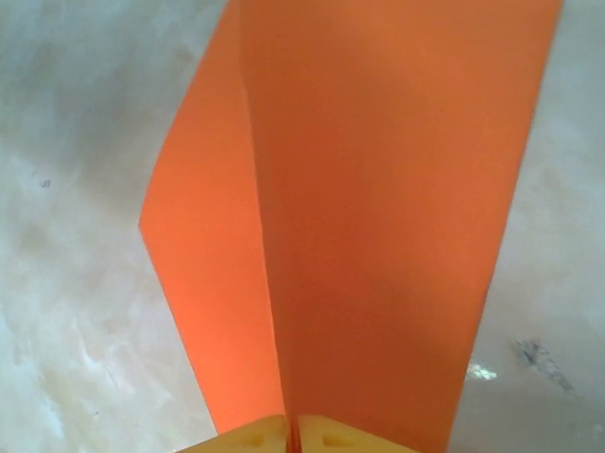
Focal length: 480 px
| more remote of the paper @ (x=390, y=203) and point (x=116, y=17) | point (x=116, y=17) |
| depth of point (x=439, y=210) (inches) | 4.6 |
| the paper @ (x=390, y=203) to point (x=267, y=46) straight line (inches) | 2.7 |
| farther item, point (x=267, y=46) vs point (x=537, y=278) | point (x=267, y=46) |
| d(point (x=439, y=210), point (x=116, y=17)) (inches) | 6.2 |
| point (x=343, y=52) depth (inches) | 5.6 |
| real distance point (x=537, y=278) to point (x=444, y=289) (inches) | 0.8 |
